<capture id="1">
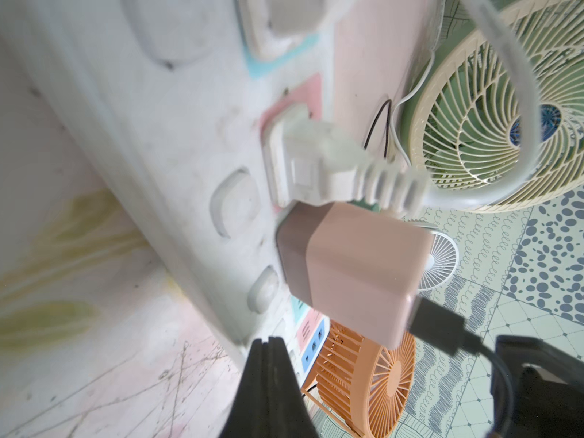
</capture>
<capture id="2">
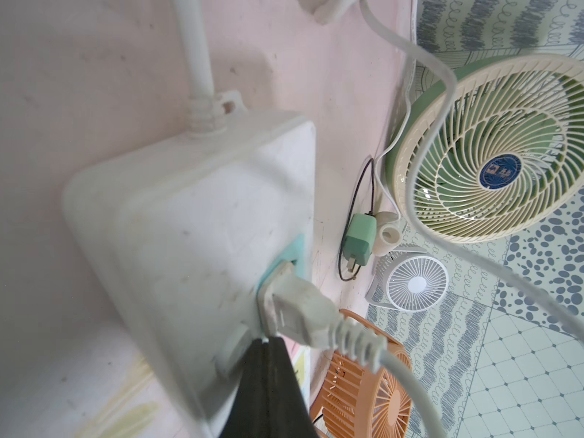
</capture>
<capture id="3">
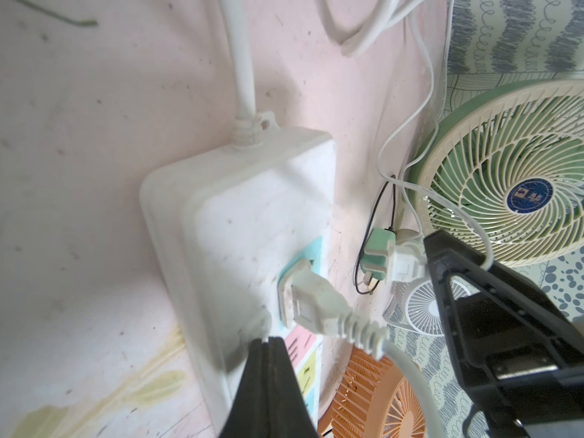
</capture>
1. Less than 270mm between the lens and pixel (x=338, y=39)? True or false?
True.
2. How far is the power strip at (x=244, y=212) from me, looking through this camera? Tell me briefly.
72mm, roughly.
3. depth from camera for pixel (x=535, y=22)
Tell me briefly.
About 323mm from the camera.
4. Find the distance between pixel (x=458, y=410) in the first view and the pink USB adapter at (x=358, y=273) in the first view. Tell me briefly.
I'd say 778mm.
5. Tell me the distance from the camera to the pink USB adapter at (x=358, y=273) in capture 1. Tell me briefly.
Roughly 78mm.
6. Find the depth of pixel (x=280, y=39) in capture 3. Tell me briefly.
It's 98mm away.
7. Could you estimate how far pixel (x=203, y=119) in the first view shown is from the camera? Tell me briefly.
Its depth is about 50mm.
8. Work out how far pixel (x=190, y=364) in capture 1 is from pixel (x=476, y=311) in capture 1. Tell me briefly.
Looks like 738mm.
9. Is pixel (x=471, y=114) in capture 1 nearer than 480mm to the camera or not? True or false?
True.
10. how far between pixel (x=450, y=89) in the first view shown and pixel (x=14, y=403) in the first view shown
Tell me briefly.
About 387mm.
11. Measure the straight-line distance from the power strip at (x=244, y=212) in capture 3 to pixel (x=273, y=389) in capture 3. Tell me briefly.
Close to 48mm.
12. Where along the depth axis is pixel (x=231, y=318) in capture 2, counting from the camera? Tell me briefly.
Roughly 75mm.
